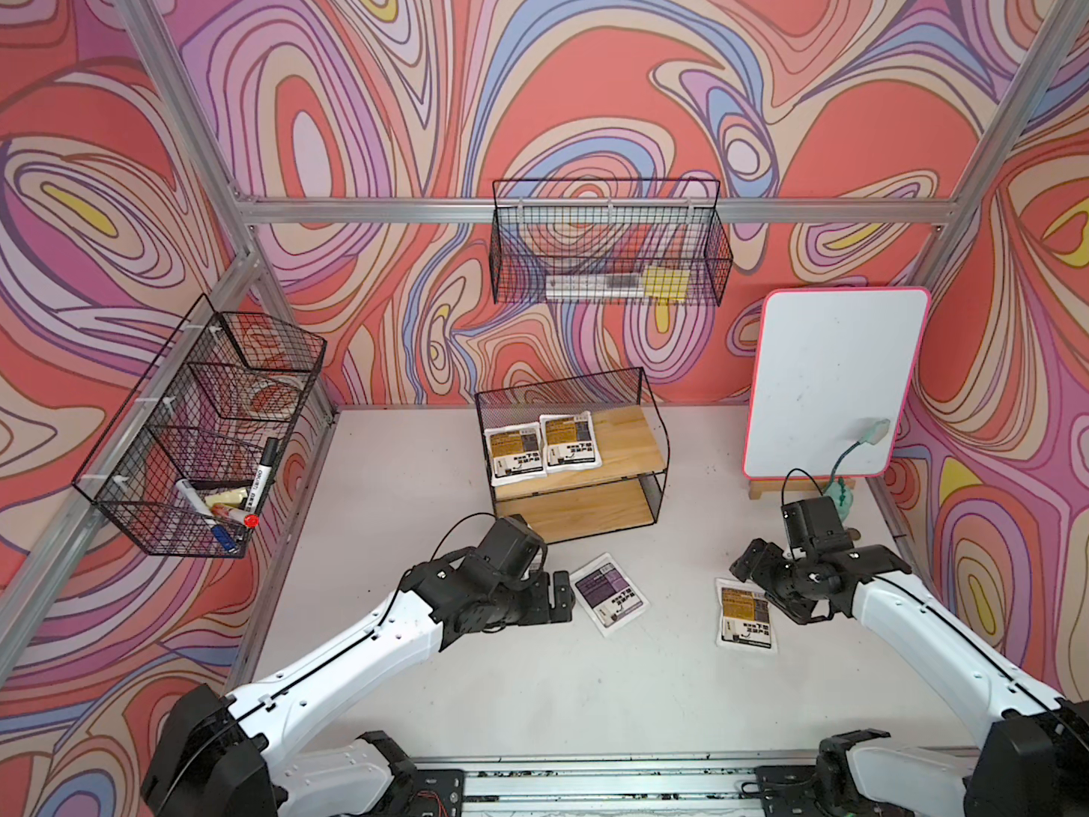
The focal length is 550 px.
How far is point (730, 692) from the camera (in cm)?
84.9
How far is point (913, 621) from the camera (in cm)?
52.4
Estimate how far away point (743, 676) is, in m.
0.863
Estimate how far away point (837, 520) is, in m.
0.675
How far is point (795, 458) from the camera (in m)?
1.027
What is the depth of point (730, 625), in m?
0.894
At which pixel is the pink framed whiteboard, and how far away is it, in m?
(819, 378), 0.963 m
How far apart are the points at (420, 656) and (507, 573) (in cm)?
13.6
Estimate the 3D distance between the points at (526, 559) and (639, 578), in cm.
37.9
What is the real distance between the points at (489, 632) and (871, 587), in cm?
43.3
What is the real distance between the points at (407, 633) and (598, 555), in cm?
51.7
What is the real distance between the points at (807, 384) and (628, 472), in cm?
36.3
